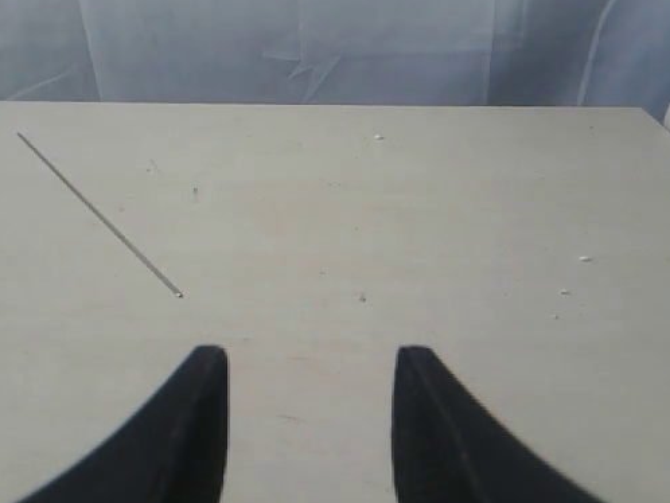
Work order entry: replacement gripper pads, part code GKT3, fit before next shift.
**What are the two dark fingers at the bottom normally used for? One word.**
Gripping

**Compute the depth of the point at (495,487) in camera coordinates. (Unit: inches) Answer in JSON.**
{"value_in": 3.0}

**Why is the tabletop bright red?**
It isn't red; it's pale beige.

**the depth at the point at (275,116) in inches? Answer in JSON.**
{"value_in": 25.4}

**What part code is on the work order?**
The part code on the work order is GKT3.

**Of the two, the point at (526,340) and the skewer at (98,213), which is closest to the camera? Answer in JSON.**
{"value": "point at (526,340)"}

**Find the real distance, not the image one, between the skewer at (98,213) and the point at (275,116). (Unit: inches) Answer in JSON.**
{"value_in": 8.7}

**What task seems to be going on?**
Possibly picking up a thin stick

